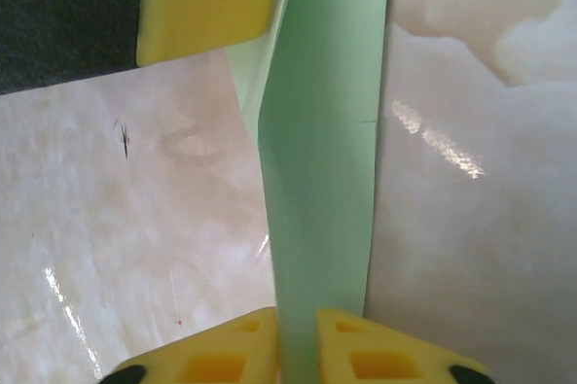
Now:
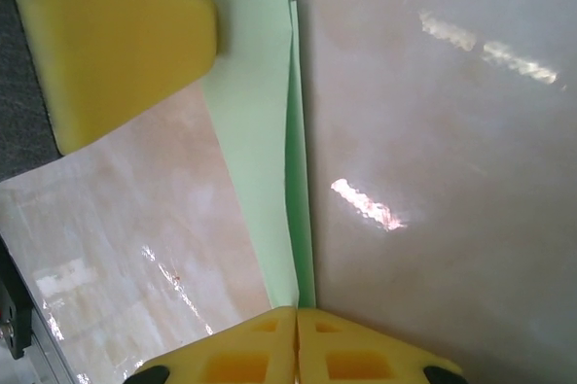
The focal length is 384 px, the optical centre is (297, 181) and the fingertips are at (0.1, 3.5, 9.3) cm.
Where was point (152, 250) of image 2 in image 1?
[153, 289]
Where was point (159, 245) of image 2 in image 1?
[164, 286]
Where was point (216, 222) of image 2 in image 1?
[244, 281]
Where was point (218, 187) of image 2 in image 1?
[255, 249]
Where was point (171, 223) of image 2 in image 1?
[187, 269]
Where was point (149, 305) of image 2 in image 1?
[130, 343]
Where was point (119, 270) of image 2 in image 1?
[99, 299]
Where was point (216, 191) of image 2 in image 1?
[252, 252]
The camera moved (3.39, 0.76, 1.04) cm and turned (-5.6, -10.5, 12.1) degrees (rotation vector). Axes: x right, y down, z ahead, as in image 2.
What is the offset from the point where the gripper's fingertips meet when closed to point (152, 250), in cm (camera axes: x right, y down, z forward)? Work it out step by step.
In image 1: (153, 289)
Lens distortion: small
Corrected for the turn = (153, 289) rotated by (5.6, 10.5, -12.1) degrees = (251, 264)
Shift in x = 251 - 152 = 99 px
Pixels from centre = 251 - 297 = -46 px
Depth = (focal length * move right - pixels from centre * move ahead) / shift = (384 * 3.39 - (-46) * 1.04) / 99 = (1301.76 - (-47.84)) / 99 = 1349.6 / 99 = 13.6 cm
Right of the camera = (x - centre x) * depth / focal length = (152 - 297) * 13.6 / 384 = -5.1 cm
Down from the camera = (y - centre y) * depth / focal length = (250 - 181) * 13.6 / 384 = 2.4 cm
From the fingertips = (right, down, depth) - fingertips = (-5.1, 2.4, 13.6) - (0.1, 3.5, 9.3) = (-5.2, -1.1, 4.3) cm
Between the fingers? no
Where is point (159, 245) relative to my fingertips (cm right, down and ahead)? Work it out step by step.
In image 1: (164, 286)
Lens distortion: small
Corrected for the turn = (164, 286) rotated by (5.6, 10.5, -12.1) degrees = (260, 260)
Shift in x = 260 - 159 = 101 px
Pixels from centre = 260 - 297 = -37 px
Depth = (focal length * move right - pixels from centre * move ahead) / shift = (384 * 3.39 - (-37) * 1.04) / 101 = (1301.76 - (-38.48)) / 101 = 1340.24 / 101 = 13.3 cm
Right of the camera = (x - centre x) * depth / focal length = (159 - 297) * 13.3 / 384 = -4.8 cm
Down from the camera = (y - centre y) * depth / focal length = (245 - 181) * 13.3 / 384 = 2.2 cm
From the fingertips = (right, down, depth) - fingertips = (-4.8, 2.2, 13.3) - (0.1, 3.5, 9.3) = (-4.9, -1.3, 4.0) cm
Between the fingers? no
